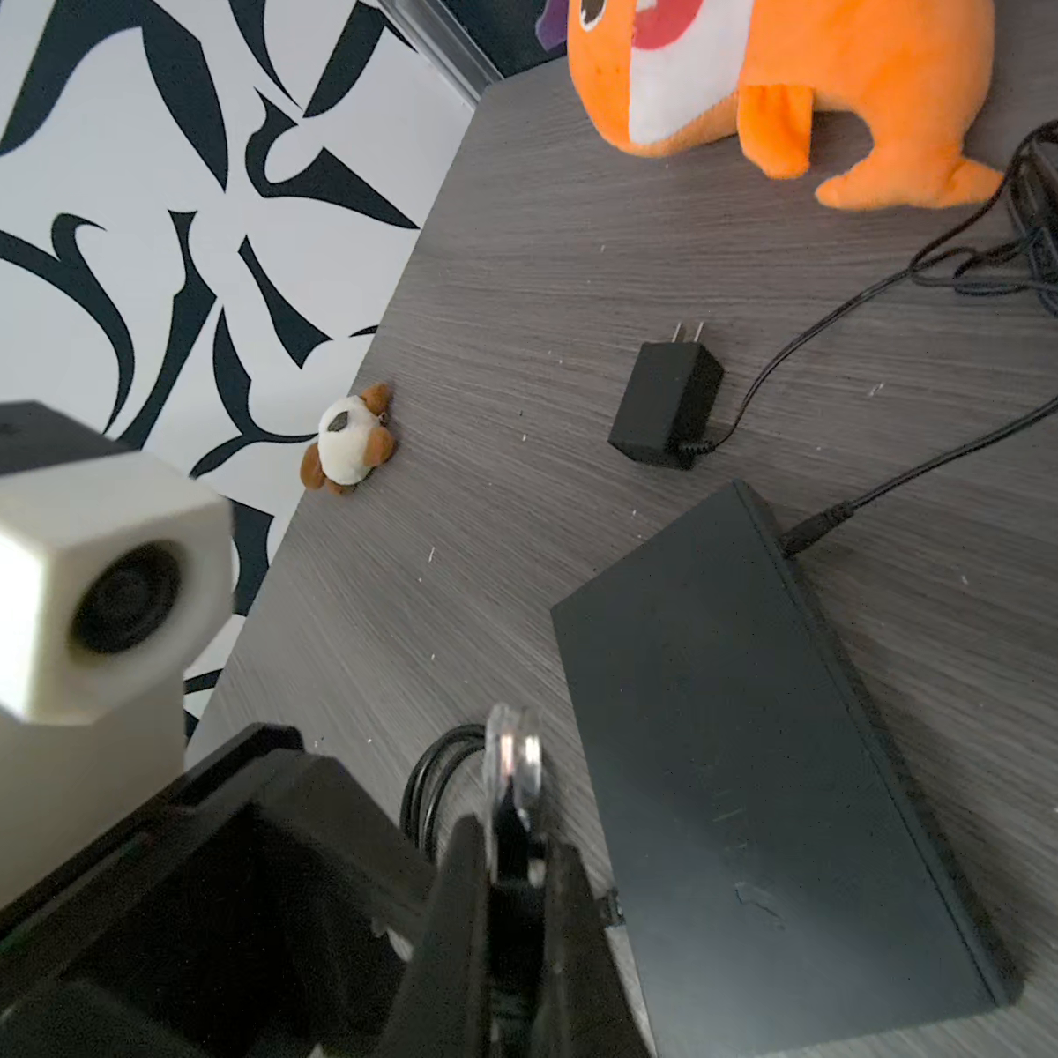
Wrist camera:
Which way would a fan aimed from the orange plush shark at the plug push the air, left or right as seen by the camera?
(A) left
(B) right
(A)
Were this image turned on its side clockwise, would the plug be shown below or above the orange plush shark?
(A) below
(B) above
(B)
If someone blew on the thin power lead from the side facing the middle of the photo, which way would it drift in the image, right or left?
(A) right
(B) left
(A)
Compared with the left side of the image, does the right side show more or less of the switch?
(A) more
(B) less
(A)
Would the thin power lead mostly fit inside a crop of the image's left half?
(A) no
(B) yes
(A)
